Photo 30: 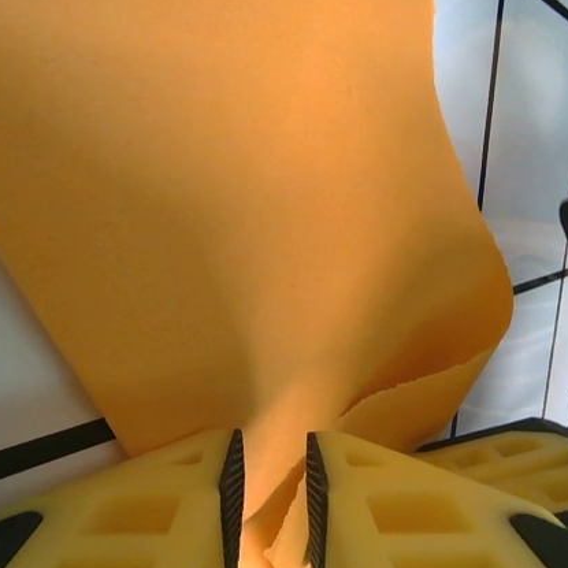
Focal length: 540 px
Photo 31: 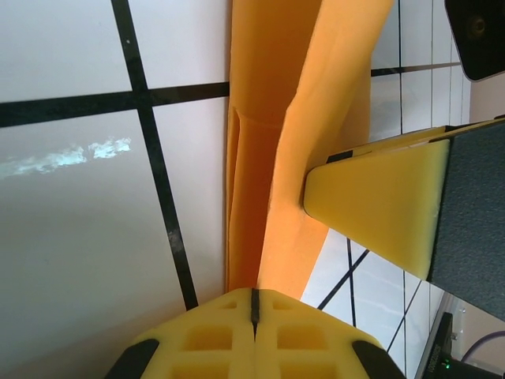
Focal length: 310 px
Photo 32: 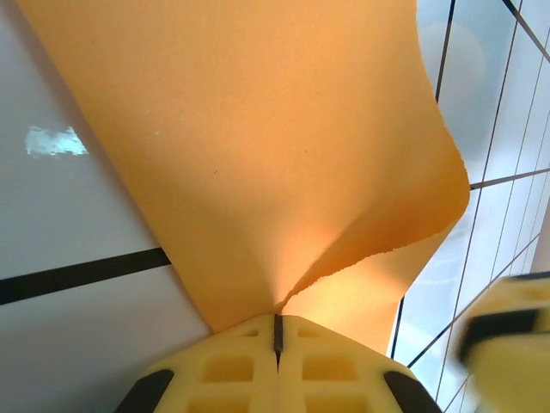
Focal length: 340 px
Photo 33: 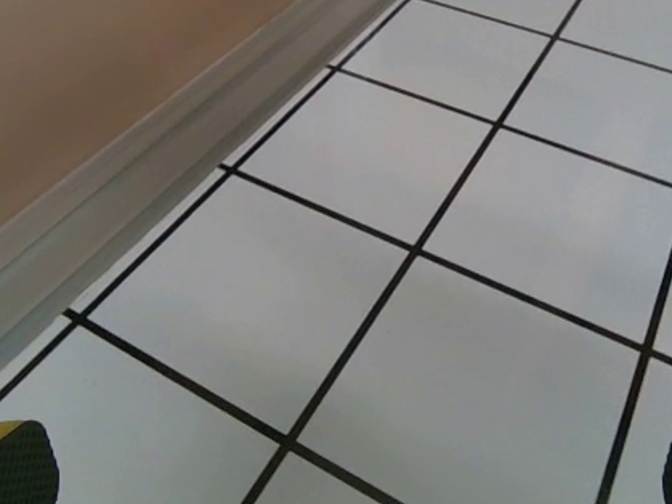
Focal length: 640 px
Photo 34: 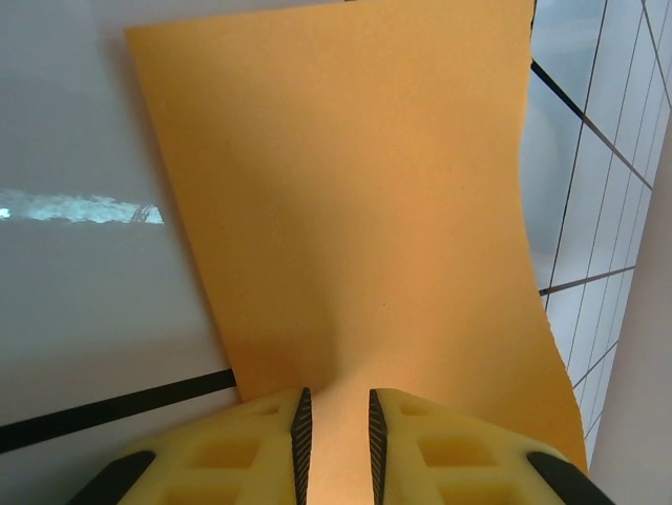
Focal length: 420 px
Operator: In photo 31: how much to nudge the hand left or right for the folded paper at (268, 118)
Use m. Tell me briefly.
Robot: For the folded paper at (268, 118): 0.004 meters right.
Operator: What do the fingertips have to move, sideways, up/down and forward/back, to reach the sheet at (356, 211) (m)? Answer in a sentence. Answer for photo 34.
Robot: The sheet at (356, 211) is 0.004 meters right, 0.037 meters up and 0.025 meters forward.
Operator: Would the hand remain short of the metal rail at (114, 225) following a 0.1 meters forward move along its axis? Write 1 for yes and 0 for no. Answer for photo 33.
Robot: 1
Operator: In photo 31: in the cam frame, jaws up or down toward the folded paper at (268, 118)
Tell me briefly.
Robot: Up.
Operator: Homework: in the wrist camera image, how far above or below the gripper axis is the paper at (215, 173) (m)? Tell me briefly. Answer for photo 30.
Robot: Estimate: 0.046 meters up.
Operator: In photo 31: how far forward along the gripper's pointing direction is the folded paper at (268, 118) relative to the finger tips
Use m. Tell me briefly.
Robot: About 0.030 meters.
